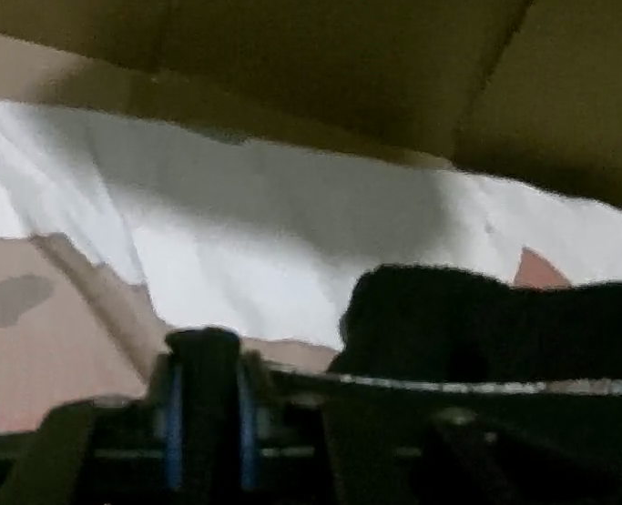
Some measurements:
The estimated depth of the spot at 458,236 from the camera is thirty-eight centimetres.
From where the picture was taken, the spot at 494,178 is about forty-two centimetres away.
The actual distance between the spot at 1,296 and the spot at 331,141 is close to twenty-four centimetres.
